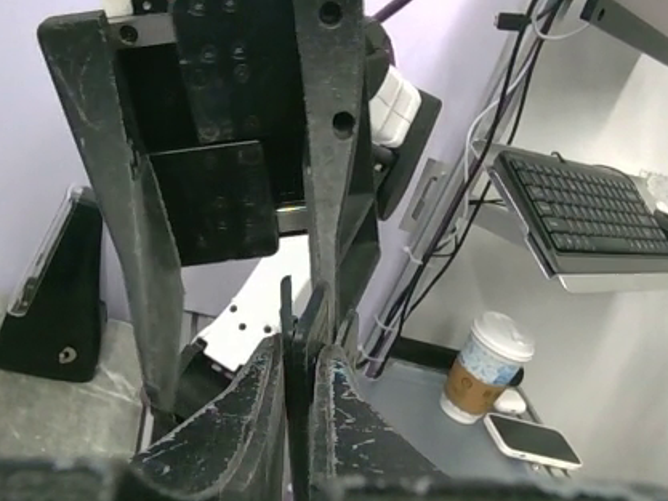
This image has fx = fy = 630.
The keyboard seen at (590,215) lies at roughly 70.1 centimetres from the camera.
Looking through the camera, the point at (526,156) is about 68.5 centimetres away.
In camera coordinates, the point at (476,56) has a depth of 76.9 centimetres.
